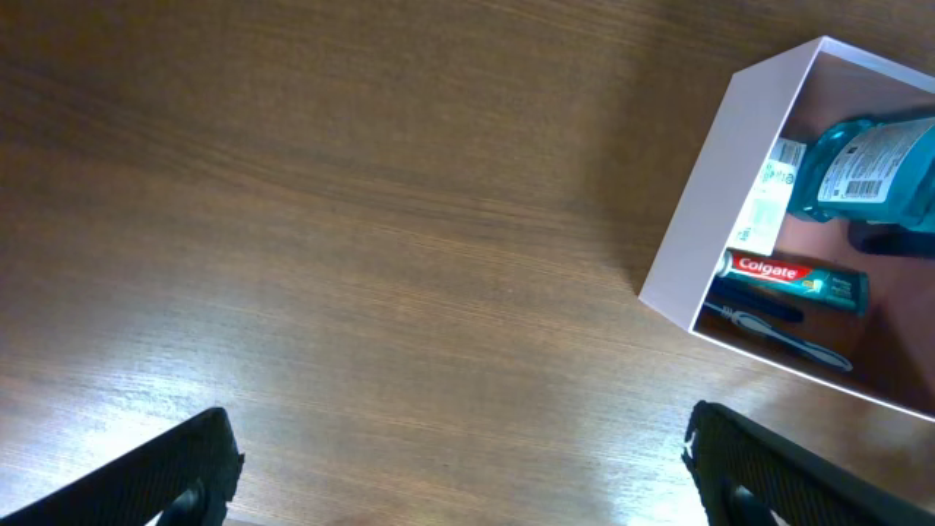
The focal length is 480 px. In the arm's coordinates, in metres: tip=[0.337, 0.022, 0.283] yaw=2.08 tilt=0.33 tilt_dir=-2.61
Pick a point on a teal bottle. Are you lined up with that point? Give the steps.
Teal bottle: at (865, 180)
Spot straight below the gripper: (471, 259)
Offset right in the image ≈ 0.249 m
Offset up in the image ≈ 0.063 m
Image right, in the arm's axes = (cos(yaw), sin(yaw)) = (cos(2.08), sin(2.08)) = (-0.487, 0.873)
Image up, in the arm's axes = (-sin(yaw), cos(yaw)) = (-0.873, -0.487)
Move = offset right · image right + offset up · image up = 0.249 · (-0.487, 0.873) + 0.063 · (-0.873, -0.487) = (-0.176, 0.187) m
Goal = tip + move = (0.337, 0.022) + (-0.176, 0.187) = (0.161, 0.209) m
Distance to move = √((-0.176)² + 0.187²) = 0.257 m
Lined up (within 0.02 m)? 0.257 ≥ 0.02, so no
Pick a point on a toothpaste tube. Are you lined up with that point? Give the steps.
Toothpaste tube: at (833, 287)
Spot straight below the gripper: (471, 259)
Offset right in the image ≈ 0.287 m
Offset up in the image ≈ -0.017 m
Image right, in the arm's axes = (cos(yaw), sin(yaw)) = (cos(2.08), sin(2.08)) = (-0.487, 0.873)
Image up, in the arm's axes = (-sin(yaw), cos(yaw)) = (-0.873, -0.487)
Move = offset right · image right + offset up · image up = 0.287 · (-0.487, 0.873) + (-0.017) · (-0.873, -0.487) = (-0.125, 0.259) m
Goal = tip + move = (0.337, 0.022) + (-0.125, 0.259) = (0.212, 0.281) m
Distance to move = √((-0.125)² + 0.259²) = 0.288 m
Lined up (within 0.02 m)? 0.288 ≥ 0.02, so no
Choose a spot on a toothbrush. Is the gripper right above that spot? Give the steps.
Toothbrush: at (741, 319)
Spot straight below the gripper: (471, 259)
Offset right in the image ≈ 0.223 m
Offset up in the image ≈ -0.048 m
Image right, in the arm's axes = (cos(yaw), sin(yaw)) = (cos(2.08), sin(2.08)) = (-0.487, 0.873)
Image up, in the arm's axes = (-sin(yaw), cos(yaw)) = (-0.873, -0.487)
Move = offset right · image right + offset up · image up = 0.223 · (-0.487, 0.873) + (-0.048) · (-0.873, -0.487) = (-0.067, 0.218) m
Goal = tip + move = (0.337, 0.022) + (-0.067, 0.218) = (0.270, 0.240) m
Distance to move = √((-0.067)² + 0.218²) = 0.228 m
Lined up (within 0.02 m)? 0.228 ≥ 0.02, so no
